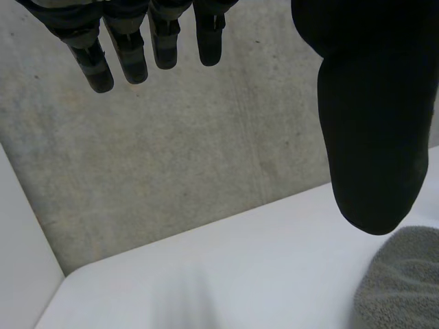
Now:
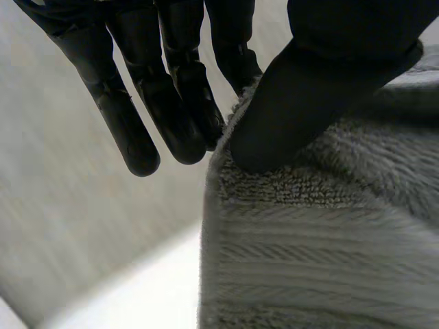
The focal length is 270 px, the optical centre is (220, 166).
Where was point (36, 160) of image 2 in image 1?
[94, 153]
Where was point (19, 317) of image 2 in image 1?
[57, 261]
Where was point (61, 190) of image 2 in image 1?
[106, 178]
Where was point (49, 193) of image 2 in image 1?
[97, 179]
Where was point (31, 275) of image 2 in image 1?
[70, 233]
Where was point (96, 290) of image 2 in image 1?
[113, 256]
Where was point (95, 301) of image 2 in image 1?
[113, 264]
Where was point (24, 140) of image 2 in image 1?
[89, 137]
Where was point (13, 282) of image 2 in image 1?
[57, 235]
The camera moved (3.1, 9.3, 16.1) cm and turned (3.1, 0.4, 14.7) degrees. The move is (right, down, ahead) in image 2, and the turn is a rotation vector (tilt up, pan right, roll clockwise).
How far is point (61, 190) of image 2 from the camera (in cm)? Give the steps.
Match in image 1: (106, 178)
Lens distortion: small
Without the rotation = (106, 178) rotated by (-3.1, -0.4, -14.7) degrees = (112, 222)
Shift in x = 112 - 61 = 51 px
Pixels from centre = 112 - 220 = -108 px
Depth = (focal length · move right - pixels from centre · move ahead) / shift = (270 · 3.1 - (-108) · 16.1) / 51 = (837 - (-1738.8)) / 51 = 2575.8 / 51 = 50.5 cm
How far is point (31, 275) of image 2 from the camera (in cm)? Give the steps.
Match in image 1: (70, 233)
Lens distortion: small
Without the rotation = (70, 233) rotated by (-3.1, -0.4, -14.7) degrees = (89, 286)
Shift in x = 89 - 31 = 58 px
Pixels from centre = 89 - 220 = -131 px
Depth = (focal length · move right - pixels from centre · move ahead) / shift = (270 · 3.1 - (-131) · 16.1) / 58 = (837 - (-2109.1)) / 58 = 2946.1 / 58 = 50.8 cm
